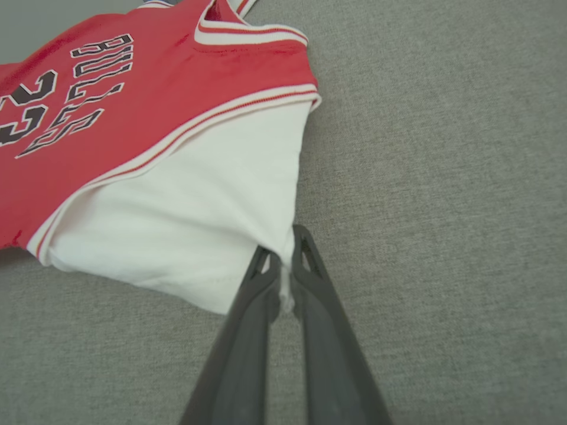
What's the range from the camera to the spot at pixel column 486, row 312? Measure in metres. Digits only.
0.117
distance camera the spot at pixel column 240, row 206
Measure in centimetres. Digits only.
11.7
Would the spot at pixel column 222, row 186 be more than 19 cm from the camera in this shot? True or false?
false
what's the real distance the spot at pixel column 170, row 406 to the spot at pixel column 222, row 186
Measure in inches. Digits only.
3.9
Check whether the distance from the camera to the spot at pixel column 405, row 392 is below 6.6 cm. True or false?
false
